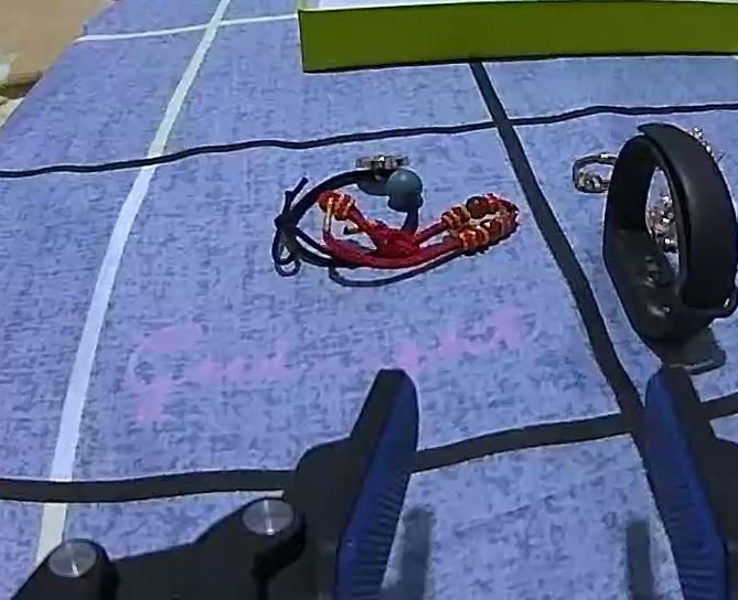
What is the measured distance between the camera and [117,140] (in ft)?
1.011

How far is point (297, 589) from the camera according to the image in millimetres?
76

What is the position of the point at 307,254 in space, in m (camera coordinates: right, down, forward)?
(-0.021, -0.015, 0.232)

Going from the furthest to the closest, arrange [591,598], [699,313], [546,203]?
1. [546,203]
2. [699,313]
3. [591,598]

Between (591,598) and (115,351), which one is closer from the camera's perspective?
(591,598)

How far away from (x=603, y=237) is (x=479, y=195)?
0.045 metres

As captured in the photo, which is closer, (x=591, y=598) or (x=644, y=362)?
(x=591, y=598)

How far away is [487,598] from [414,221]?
0.139 m

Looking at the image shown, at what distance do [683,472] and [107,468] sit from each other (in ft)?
0.480

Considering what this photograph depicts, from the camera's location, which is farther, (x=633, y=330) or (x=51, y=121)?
(x=51, y=121)

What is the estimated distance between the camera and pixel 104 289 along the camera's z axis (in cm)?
22.6

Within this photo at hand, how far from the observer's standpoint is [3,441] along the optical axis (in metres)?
0.181

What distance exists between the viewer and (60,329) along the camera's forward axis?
21.4cm

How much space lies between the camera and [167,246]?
24.2 cm

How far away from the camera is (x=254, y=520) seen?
0.275 feet

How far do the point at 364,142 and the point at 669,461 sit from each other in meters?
0.215

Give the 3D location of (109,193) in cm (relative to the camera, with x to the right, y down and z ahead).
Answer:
(-11.2, -4.1, 27.2)

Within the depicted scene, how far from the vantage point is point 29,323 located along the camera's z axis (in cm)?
21.7

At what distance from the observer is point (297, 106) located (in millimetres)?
317

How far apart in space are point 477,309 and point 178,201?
13.1cm

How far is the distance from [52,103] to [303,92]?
0.152 metres

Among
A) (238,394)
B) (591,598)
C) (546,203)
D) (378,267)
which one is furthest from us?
(546,203)

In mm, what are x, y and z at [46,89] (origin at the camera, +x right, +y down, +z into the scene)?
(-198, -114, 360)
